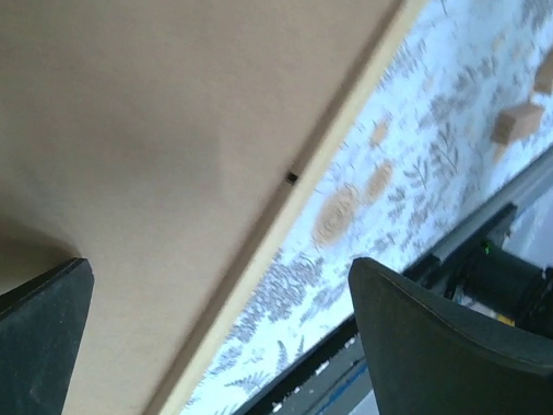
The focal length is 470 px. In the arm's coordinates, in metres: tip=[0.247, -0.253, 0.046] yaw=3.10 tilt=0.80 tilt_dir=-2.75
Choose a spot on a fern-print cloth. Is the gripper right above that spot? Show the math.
Fern-print cloth: at (421, 168)
Where the gripper would land: (161, 220)
Offset right in the picture: about 0.217 m
Offset up in the picture: about -0.057 m (as if seen from straight overhead; perspective puts the point's pixel above the landing spot)
Picture right, in the arm's axes = (cos(yaw), sin(yaw)) = (cos(3.10), sin(3.10)) = (-0.999, 0.042)
Picture up, in the arm's axes = (-sin(yaw), cos(yaw)) = (-0.042, -0.999)
Move = offset right * picture right + offset up * picture up = 0.217 * (-0.999, 0.042) + (-0.057) * (-0.042, -0.999) = (-0.214, 0.066) m
New position = tip + move = (0.247, -0.253) + (-0.214, 0.066) = (0.033, -0.187) m
Length of the move = sqrt((-0.214)^2 + 0.066^2) = 0.224 m
Lined up (within 0.02 m)? 0.224 >= 0.02, so no
